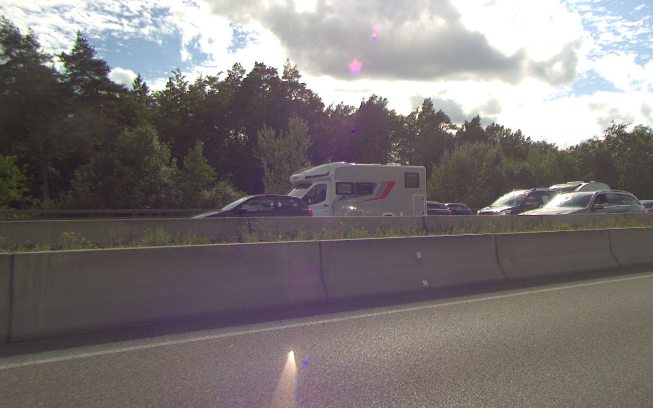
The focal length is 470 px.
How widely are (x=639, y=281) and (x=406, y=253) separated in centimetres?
426

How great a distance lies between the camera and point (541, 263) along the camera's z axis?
8622mm

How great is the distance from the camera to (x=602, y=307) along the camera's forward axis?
6.05 metres

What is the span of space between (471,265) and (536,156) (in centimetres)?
5354

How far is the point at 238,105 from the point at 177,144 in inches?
316

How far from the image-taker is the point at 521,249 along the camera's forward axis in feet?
28.0

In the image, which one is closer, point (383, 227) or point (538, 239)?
point (383, 227)

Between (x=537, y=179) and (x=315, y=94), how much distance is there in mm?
30604

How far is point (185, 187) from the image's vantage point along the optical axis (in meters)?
34.5

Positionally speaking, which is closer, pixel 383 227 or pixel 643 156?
pixel 383 227

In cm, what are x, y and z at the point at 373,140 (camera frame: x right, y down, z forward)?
(732, -944, 7218)

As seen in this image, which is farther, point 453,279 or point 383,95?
point 383,95

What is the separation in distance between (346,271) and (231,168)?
175 ft

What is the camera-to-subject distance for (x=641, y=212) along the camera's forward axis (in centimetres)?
1303

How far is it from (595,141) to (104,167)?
60648 millimetres

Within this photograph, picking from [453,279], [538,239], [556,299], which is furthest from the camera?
[538,239]

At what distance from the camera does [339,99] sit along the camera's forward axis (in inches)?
2951

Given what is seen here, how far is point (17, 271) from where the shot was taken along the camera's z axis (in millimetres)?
4766

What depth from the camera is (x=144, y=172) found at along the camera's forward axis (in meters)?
32.9

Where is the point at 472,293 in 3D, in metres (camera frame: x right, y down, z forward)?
(2.15, 1.26, 6.87)

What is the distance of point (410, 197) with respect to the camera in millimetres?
20169

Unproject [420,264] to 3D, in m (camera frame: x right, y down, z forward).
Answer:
(1.46, 0.91, 7.31)

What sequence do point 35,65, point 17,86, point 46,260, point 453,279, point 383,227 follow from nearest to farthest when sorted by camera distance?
point 46,260
point 453,279
point 383,227
point 17,86
point 35,65
